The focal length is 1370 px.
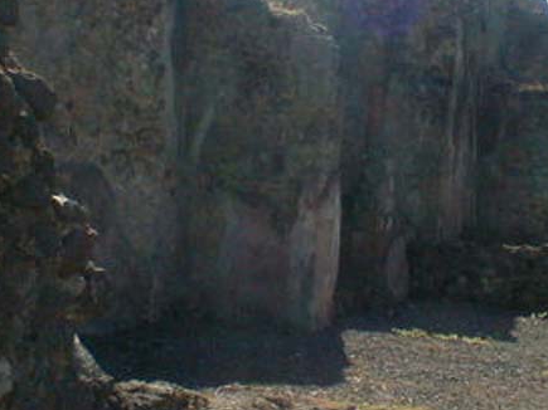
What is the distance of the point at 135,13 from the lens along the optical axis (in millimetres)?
12857

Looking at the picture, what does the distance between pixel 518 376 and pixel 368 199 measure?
17.1 feet

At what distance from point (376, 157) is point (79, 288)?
14.3 meters

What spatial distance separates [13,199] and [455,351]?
10.5 metres

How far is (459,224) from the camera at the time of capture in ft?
66.3

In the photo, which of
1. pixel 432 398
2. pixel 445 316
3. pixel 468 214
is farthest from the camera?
pixel 468 214

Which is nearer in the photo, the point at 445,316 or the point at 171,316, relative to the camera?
the point at 171,316

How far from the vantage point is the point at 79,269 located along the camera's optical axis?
13.3ft

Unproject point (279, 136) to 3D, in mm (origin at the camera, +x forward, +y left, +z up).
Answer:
(13847, -52, 692)

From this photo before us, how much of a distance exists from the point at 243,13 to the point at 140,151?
6.05 ft

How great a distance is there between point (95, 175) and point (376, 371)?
3090 mm

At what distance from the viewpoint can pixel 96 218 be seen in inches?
486

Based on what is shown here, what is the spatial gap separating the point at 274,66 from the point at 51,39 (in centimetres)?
269

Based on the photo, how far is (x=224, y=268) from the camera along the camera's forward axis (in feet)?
45.0

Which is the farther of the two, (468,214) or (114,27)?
(468,214)

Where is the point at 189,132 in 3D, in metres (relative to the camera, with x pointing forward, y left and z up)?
(13.83, 0.84, 0.73)

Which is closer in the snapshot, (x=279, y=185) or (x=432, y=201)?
(x=279, y=185)

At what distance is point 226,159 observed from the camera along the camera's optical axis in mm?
13814

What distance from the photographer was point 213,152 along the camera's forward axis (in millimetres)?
13820

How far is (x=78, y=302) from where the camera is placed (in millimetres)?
4025

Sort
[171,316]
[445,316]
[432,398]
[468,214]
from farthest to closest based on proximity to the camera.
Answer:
1. [468,214]
2. [445,316]
3. [171,316]
4. [432,398]

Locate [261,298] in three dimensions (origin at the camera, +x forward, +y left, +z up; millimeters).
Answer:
(13830, 124, -941)

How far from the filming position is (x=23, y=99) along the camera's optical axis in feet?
12.4
